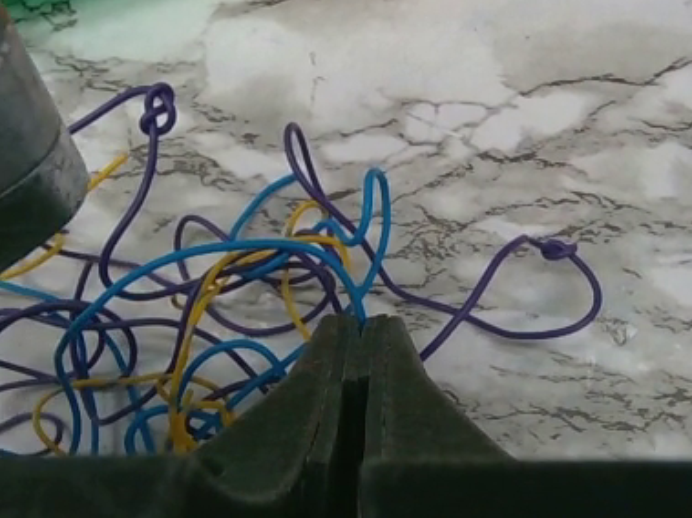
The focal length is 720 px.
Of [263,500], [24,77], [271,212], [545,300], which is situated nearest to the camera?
[263,500]

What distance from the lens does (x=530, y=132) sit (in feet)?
0.649

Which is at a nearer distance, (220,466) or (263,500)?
(263,500)

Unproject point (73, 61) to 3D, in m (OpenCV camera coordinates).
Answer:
(-0.088, -0.064, 0.236)

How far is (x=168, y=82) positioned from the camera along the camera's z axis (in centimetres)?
22.6

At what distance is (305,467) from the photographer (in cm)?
7.5

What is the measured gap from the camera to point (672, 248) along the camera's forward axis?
18.3 cm

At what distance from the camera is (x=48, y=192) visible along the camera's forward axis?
0.266 feet

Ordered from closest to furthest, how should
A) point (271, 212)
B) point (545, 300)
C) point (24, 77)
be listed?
point (24, 77) < point (545, 300) < point (271, 212)

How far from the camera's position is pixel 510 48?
205 millimetres

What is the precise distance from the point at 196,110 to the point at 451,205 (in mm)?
85

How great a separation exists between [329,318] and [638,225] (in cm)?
9.5

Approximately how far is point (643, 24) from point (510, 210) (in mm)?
67

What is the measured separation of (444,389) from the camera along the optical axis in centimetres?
18.8

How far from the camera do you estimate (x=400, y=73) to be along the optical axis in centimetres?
21.0

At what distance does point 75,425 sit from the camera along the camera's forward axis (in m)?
0.207

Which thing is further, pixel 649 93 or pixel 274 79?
pixel 274 79

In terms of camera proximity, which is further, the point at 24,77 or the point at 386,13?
the point at 386,13

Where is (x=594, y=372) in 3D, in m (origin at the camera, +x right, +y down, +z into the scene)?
(0.064, 0.029, 0.180)

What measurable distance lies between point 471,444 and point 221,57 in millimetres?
174

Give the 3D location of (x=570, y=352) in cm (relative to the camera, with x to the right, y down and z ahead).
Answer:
(5.8, 2.4, 18.3)

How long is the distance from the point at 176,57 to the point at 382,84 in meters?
0.068

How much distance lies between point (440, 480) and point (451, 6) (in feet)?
0.656
